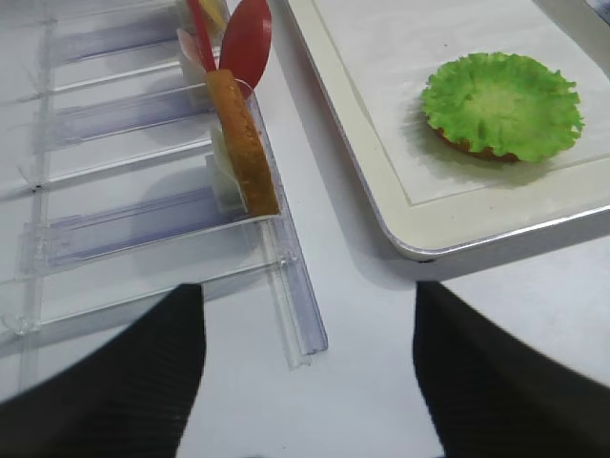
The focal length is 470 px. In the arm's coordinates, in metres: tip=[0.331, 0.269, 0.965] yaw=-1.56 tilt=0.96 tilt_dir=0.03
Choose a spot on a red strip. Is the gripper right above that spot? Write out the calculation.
Red strip: pixel (206, 56)
Spot straight below the gripper: (312, 423)
Gap right in the image: about -0.073 m
Gap up in the image: about 0.239 m
Image right, in the arm's axes = (cos(yaw), sin(yaw)) = (cos(-1.56), sin(-1.56)) = (0.011, -1.000)
Image up, in the arm's axes = (-sin(yaw), cos(yaw)) = (1.000, 0.011)
Move = gap right * image right + gap up * image up = -0.073 * (0.011, -1.000) + 0.239 * (1.000, 0.011) = (0.238, 0.076) m
New position = tip + move = (0.331, 0.269) + (0.238, 0.076) = (0.569, 0.345) m
Distance to move = sqrt(0.238^2 + 0.076^2) = 0.250 m
Lined up (within 0.02 m)? 0.250 >= 0.02, so no
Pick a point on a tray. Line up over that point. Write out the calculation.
Tray: pixel (441, 202)
Spot straight below the gripper: (312, 423)
Gap right in the image: about 0.094 m
Gap up in the image: about 0.141 m
Image right, in the arm's axes = (cos(yaw), sin(yaw)) = (cos(-1.56), sin(-1.56)) = (0.011, -1.000)
Image up, in the arm's axes = (-sin(yaw), cos(yaw)) = (1.000, 0.011)
Move = gap right * image right + gap up * image up = 0.094 * (0.011, -1.000) + 0.141 * (1.000, 0.011) = (0.142, -0.092) m
New position = tip + move = (0.331, 0.269) + (0.142, -0.092) = (0.473, 0.177) m
Distance to move = sqrt(0.142^2 + (-0.092)^2) = 0.169 m
Lined up to begin with (within 0.02 m)? 0.169 >= 0.02, so no
